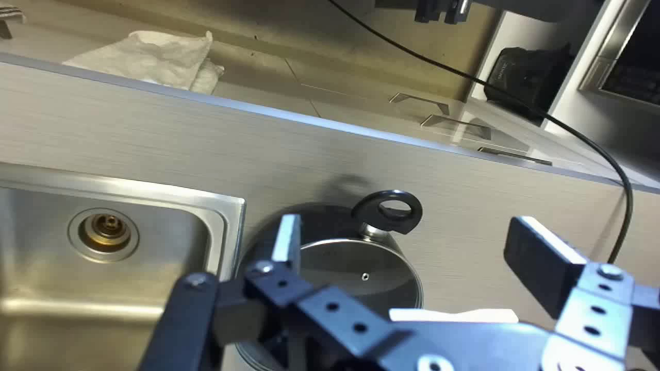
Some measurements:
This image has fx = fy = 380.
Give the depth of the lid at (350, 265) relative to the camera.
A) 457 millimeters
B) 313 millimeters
A)
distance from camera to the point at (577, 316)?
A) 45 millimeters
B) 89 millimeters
B)
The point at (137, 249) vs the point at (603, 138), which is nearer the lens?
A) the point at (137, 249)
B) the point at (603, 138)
A)
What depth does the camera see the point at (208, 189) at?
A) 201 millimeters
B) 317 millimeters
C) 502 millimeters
C)
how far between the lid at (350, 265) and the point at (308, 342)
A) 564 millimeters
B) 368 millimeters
B)
